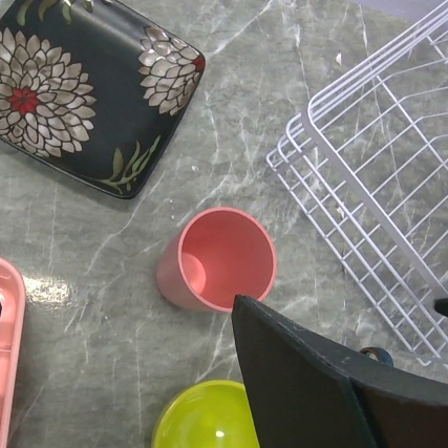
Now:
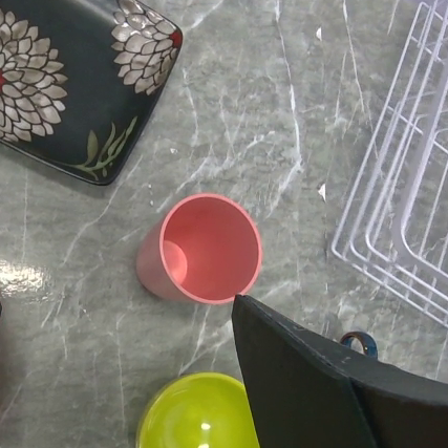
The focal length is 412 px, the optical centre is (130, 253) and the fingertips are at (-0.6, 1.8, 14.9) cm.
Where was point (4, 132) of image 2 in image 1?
[37, 148]
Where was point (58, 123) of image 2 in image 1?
[86, 140]
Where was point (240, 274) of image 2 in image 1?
[255, 285]
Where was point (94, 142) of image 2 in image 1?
[120, 158]
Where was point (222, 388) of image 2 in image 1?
[237, 397]
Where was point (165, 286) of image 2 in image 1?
[183, 296]
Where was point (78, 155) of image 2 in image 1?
[104, 171]
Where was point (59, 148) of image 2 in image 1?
[86, 164]
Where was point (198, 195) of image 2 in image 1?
[216, 209]
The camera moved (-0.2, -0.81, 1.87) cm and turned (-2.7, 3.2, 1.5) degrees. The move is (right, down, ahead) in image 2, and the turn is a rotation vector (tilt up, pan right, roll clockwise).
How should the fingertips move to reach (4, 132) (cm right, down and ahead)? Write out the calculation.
Same point in image 1: (37, 148)
Lens distortion: small
Without the rotation = (37, 148) rotated by (2.7, -3.2, -1.5) degrees = (8, 128)
Shift in x = 8 - 4 = 4 px, too small to triangulate
Depth ~ 34.8 cm
Right of the camera = (x - centre x) * depth / focal length = (4 - 130) * 34.8 / 412 = -10.6 cm
Down from the camera = (y - centre y) * depth / focal length = (132 - 253) * 34.8 / 412 = -10.2 cm
From the fingertips = (right, down, depth) - fingertips = (-10.6, -10.2, 34.8) - (-0.6, 1.8, 14.9) = (-10.0, -12.0, 19.9) cm
If I closed now, would that point be between the fingertips? no
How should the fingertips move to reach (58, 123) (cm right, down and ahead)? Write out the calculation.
Same point in image 1: (86, 140)
Lens distortion: small
Without the rotation = (86, 140) rotated by (2.7, -3.2, -1.5) degrees = (58, 119)
Shift in y = 119 - 123 = -4 px, too small to triangulate
Depth ~ 37.2 cm
Right of the camera = (x - centre x) * depth / focal length = (58 - 130) * 37.2 / 412 = -6.5 cm
Down from the camera = (y - centre y) * depth / focal length = (123 - 253) * 37.2 / 412 = -11.7 cm
From the fingertips = (right, down, depth) - fingertips = (-6.5, -11.7, 37.2) - (-0.6, 1.8, 14.9) = (-5.9, -13.5, 22.3) cm
If I closed now, would that point be between the fingertips? no
